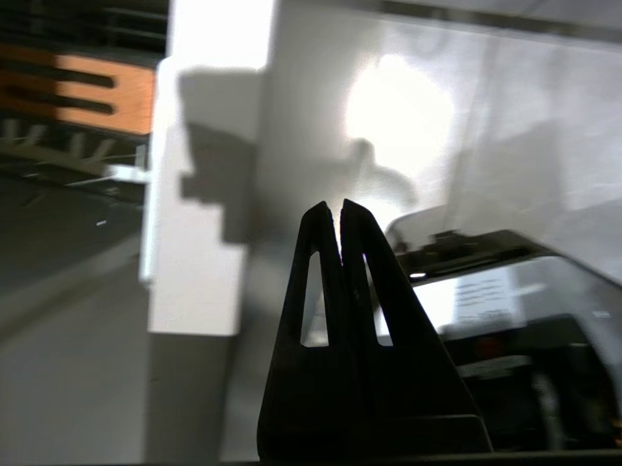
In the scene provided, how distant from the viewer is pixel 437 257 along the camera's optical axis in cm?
75.4

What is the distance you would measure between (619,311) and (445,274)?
23.7 cm

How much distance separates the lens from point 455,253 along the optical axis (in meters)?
0.742

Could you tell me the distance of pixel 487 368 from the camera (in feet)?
2.044

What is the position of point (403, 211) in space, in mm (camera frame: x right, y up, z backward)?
(200, 45, -910)

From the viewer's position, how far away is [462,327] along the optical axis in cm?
65.7

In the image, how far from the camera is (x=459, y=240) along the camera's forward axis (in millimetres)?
811

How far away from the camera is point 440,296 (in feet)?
2.159

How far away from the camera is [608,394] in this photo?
593 millimetres

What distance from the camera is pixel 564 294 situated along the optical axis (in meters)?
0.604

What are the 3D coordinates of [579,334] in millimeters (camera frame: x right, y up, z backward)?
(382, -145, -594)

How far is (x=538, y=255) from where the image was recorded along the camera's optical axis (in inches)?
24.07

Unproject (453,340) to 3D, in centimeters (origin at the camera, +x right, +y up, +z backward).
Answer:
(22.1, -16.8, -65.3)

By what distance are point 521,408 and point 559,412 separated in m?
0.053
